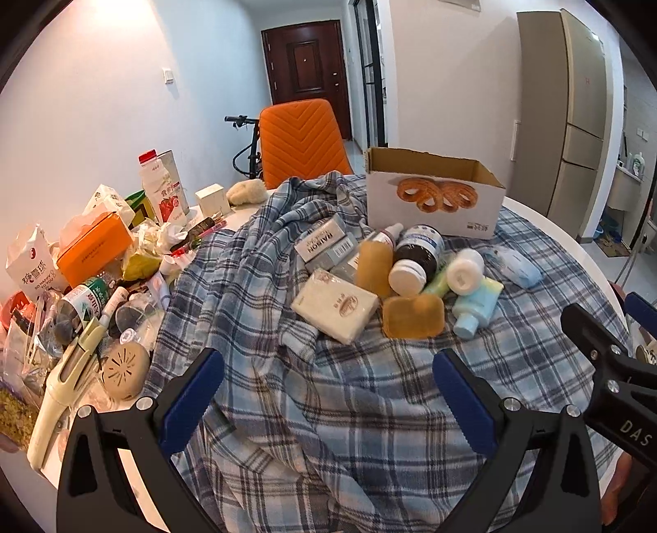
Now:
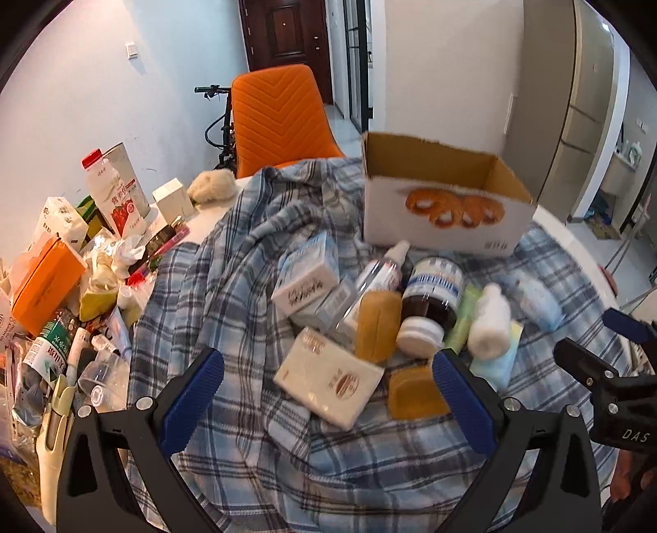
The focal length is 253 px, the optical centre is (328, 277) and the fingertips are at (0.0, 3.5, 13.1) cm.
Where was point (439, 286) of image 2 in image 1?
[421, 239]
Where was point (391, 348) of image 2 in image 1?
[385, 286]
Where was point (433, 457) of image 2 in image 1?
[423, 369]
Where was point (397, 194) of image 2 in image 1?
[389, 184]
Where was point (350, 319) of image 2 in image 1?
[353, 263]
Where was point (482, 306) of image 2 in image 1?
[458, 255]
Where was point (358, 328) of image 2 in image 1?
[358, 266]
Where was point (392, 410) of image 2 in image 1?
[385, 329]
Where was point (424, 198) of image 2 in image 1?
[410, 186]
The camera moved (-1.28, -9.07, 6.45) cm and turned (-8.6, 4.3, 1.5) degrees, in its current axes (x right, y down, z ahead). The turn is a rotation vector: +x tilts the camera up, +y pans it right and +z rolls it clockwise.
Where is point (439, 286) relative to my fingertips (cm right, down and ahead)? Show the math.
Match in image 1: (421, 239)
Lens distortion: small
Without the rotation = (421, 239) rotated by (8.6, -4.3, -1.5) degrees = (401, 198)
Disparity in y = 198 − 286 = -88 px
Pixels from centre = 198 − 277 = -79 px
Depth = (focal length × move down − pixels from centre × move ahead) / disparity = (253 × (-9.07) − (-79) × 6.45) / (-88) = (-2294.71 − (-509.55)) / (-88) = -1785.16 / (-88) = 20.3 cm
Right of the camera ≈ 9.5 cm
Down from the camera ≈ 0.8 cm
Offset = (right, down, depth) − fingertips = (9.5, 0.8, 20.3) − (0.0, 3.5, 13.1) = (9.5, -2.7, 7.2) cm
Between the fingers? no
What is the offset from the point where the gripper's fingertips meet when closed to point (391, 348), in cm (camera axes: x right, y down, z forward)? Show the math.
Match in image 1: (385, 286)
Lens distortion: small
Without the rotation = (385, 286) rotated by (8.6, -4.3, -1.5) degrees = (365, 247)
Disparity in y = 247 − 348 = -101 px
Pixels from centre = 247 − 277 = -30 px
Depth = (focal length × move down − pixels from centre × move ahead) / disparity = (253 × (-9.07) − (-30) × 6.45) / (-101) = (-2294.71 − (-193.5)) / (-101) = -2101.21 / (-101) = 20.8 cm
Right of the camera ≈ 5.5 cm
Down from the camera ≈ 6.2 cm
Offset = (right, down, depth) − fingertips = (5.5, 6.2, 20.8) − (0.0, 3.5, 13.1) = (5.5, 2.7, 7.7) cm
Between the fingers? no
